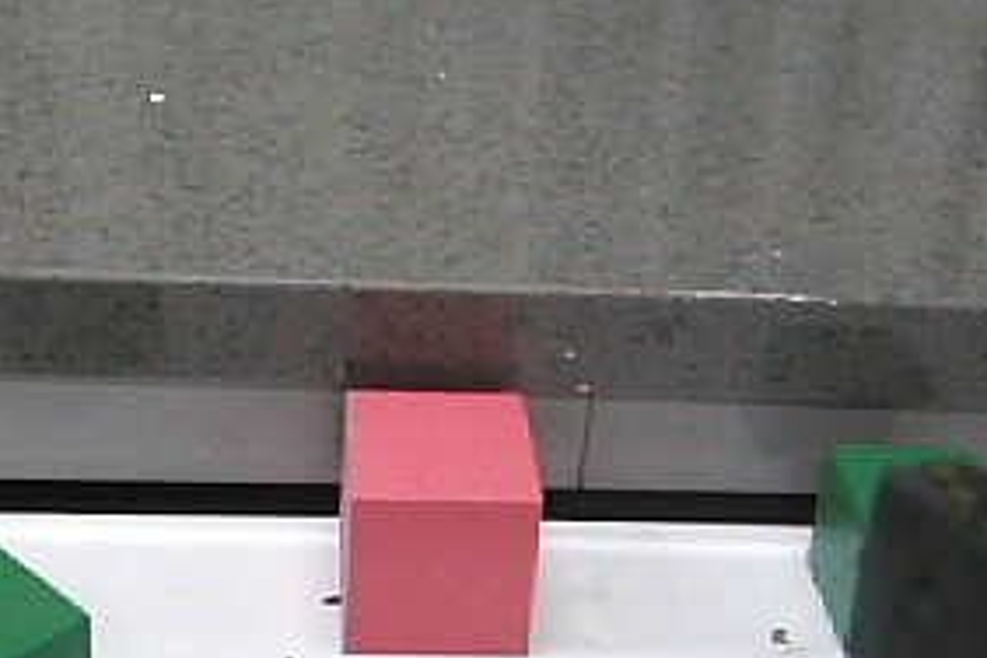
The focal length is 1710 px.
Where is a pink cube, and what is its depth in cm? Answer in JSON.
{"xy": [439, 467], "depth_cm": 53.2}
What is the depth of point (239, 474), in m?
0.605
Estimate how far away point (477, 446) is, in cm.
54.3
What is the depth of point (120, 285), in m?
0.563
